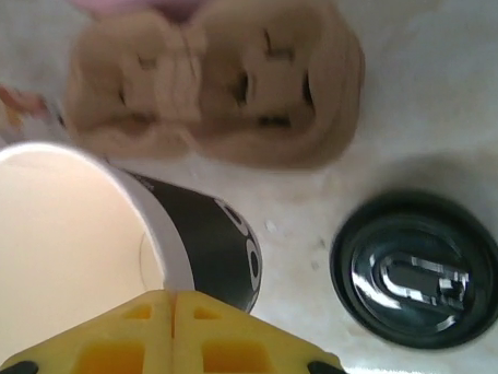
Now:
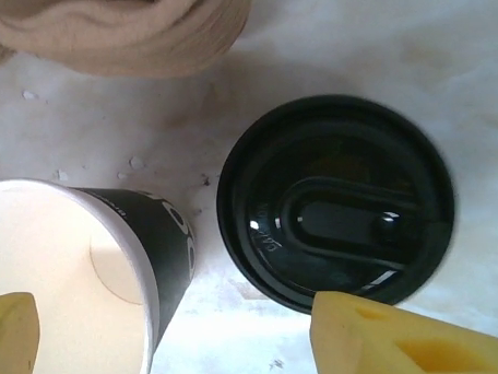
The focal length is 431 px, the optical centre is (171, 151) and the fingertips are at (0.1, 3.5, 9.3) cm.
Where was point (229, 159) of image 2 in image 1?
[339, 231]
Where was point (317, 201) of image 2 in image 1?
[401, 267]
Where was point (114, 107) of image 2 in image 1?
[255, 185]
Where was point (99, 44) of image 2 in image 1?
[257, 157]
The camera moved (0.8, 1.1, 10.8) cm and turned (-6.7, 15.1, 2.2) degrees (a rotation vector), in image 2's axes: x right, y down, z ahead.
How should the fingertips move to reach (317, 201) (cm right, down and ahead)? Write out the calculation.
In image 1: (401, 267)
Lens distortion: too large to triangulate
Depth by eye ~ 16.8 cm
Right of the camera = (x - centre x) * depth / focal length = (317 - 171) * 16.8 / 431 = 5.7 cm
Down from the camera = (y - centre y) * depth / focal length = (201 - 151) * 16.8 / 431 = 1.9 cm
Offset = (right, down, depth) - fingertips = (5.7, 1.9, 16.8) - (0.1, 3.5, 9.3) = (5.6, -1.6, 7.5) cm
Would closing now pinch that exact spot? no
